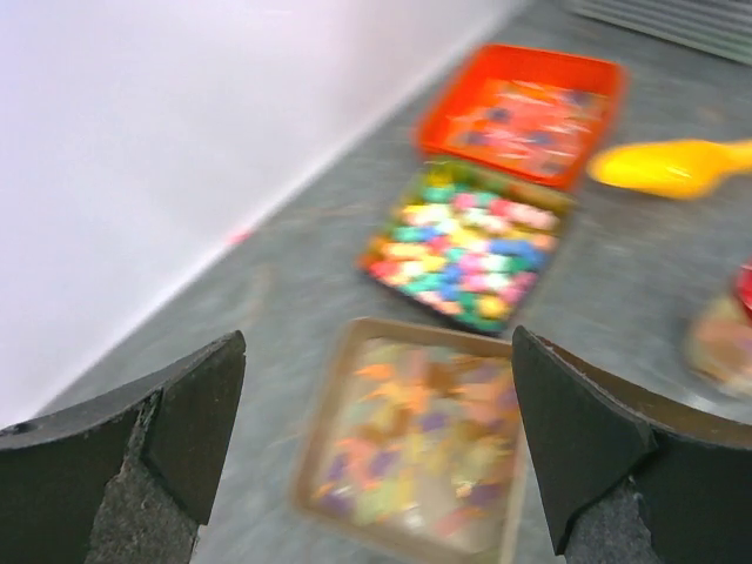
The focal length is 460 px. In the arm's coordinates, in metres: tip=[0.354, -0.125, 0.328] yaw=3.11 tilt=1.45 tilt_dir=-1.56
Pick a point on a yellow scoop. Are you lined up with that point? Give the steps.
Yellow scoop: at (683, 169)
Going straight down, the gripper lands at: (489, 485)
Error right in the picture ≈ 0.228 m
Error up in the picture ≈ 0.269 m
Picture right, in the arm's axes = (cos(yaw), sin(yaw)) = (cos(3.11), sin(3.11)) = (-1.000, 0.032)
Picture up, in the arm's axes = (-sin(yaw), cos(yaw)) = (-0.032, -1.000)
Move = error right * picture right + error up * picture up = 0.228 * (-1.000, 0.032) + 0.269 * (-0.032, -1.000) = (-0.237, -0.262) m
New position = tip + move = (0.354, -0.125) + (-0.237, -0.262) = (0.117, -0.387) m
Length of the move = sqrt((-0.237)^2 + (-0.262)^2) = 0.353 m
Lined up (within 0.02 m)? 0.353 >= 0.02, so no
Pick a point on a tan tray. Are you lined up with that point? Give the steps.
Tan tray: at (397, 541)
Going straight down, the gripper lands at: (489, 485)
Error right in the picture ≈ -0.085 m
Error up in the picture ≈ -0.041 m
Picture right, in the arm's axes = (cos(yaw), sin(yaw)) = (cos(3.11), sin(3.11)) = (-1.000, 0.032)
Picture up, in the arm's axes = (-sin(yaw), cos(yaw)) = (-0.032, -1.000)
Move = error right * picture right + error up * picture up = -0.085 * (-1.000, 0.032) + (-0.041) * (-0.032, -1.000) = (0.086, 0.038) m
New position = tip + move = (0.354, -0.125) + (0.086, 0.038) = (0.440, -0.087) m
Length of the move = sqrt(0.086^2 + 0.038^2) = 0.094 m
Lined up (within 0.02 m)? 0.094 >= 0.02, so no
